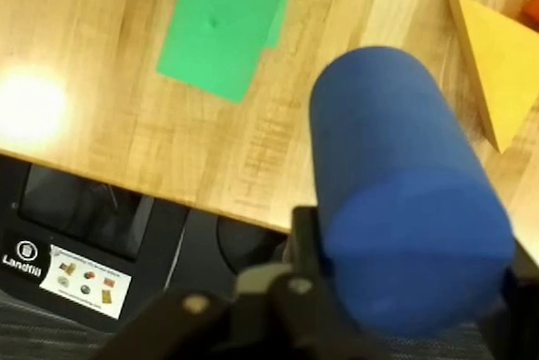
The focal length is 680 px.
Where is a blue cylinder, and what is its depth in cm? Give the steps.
Position in the image: (403, 189)
Edge pixels: (318, 215), (480, 164)
Size in the image = sqrt((480 - 318)**2 + (215 - 164)**2) = 170 px
Real size ~ 3.6 cm
Distance = focal length * real size / size in the image = 680 * 3.6 / 170 = 14.4 cm
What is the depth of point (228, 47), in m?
0.269
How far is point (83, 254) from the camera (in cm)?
102.6
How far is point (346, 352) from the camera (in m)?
0.098
